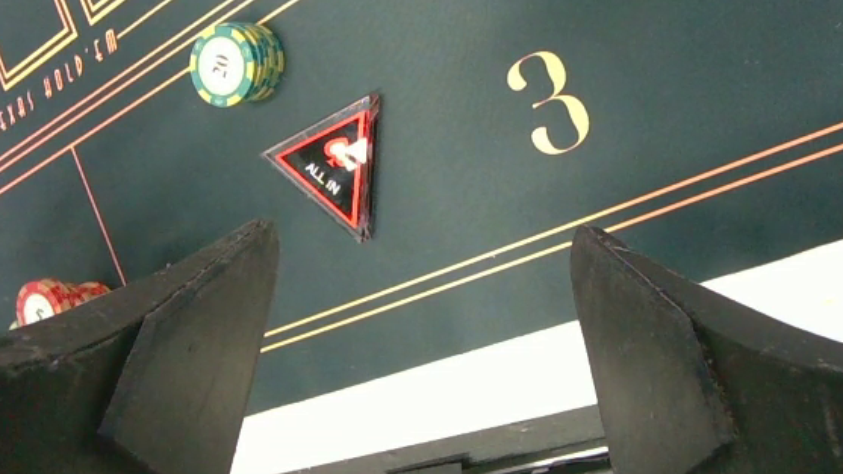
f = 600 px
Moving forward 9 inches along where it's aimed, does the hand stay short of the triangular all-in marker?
No.
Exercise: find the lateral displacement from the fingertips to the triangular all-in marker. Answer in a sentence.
The TCP must translate sideways to align with the triangular all-in marker, by 1.9 inches to the left.
